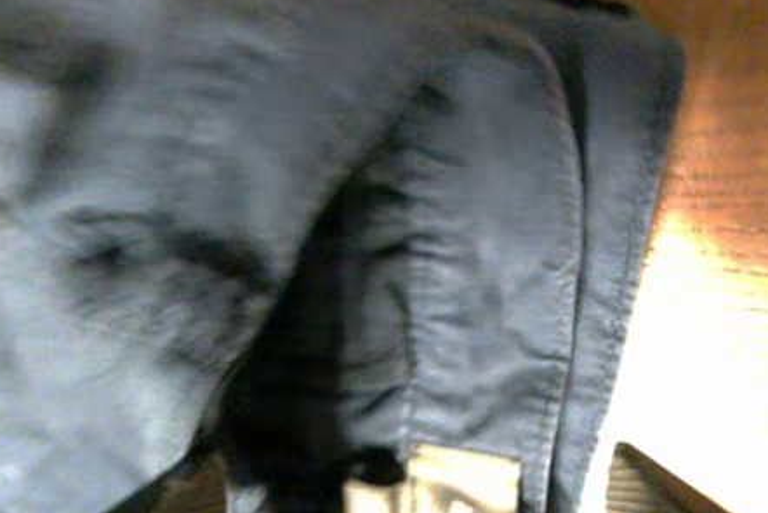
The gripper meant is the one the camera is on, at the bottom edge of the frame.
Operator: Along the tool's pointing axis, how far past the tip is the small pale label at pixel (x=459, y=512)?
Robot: 4.8 centimetres.
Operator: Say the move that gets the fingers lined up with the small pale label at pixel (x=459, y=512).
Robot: Right: 1.4 centimetres; down: 5.6 centimetres.
